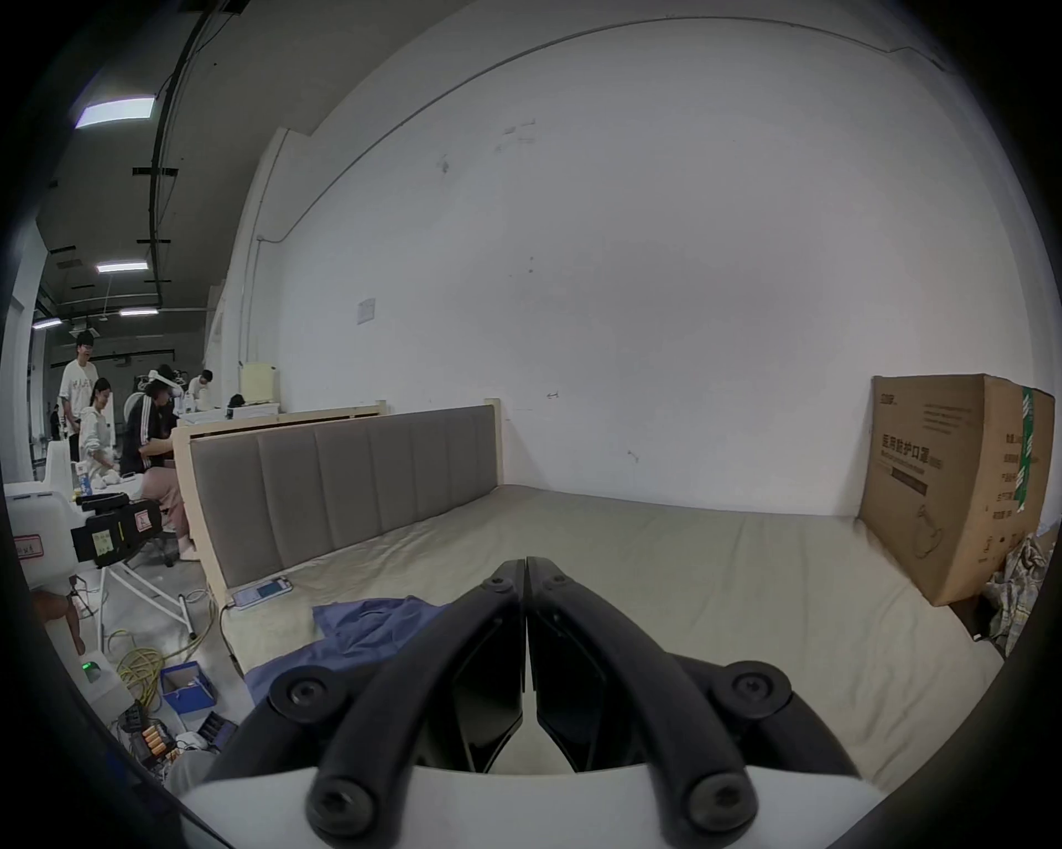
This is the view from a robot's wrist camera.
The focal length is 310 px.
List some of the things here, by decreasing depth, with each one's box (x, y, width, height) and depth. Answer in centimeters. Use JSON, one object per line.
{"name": "gray upholstered headboard", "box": [190, 405, 309, 183], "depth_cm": 55.9}
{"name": "blue cloth", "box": [244, 596, 201, 108], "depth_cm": 42.6}

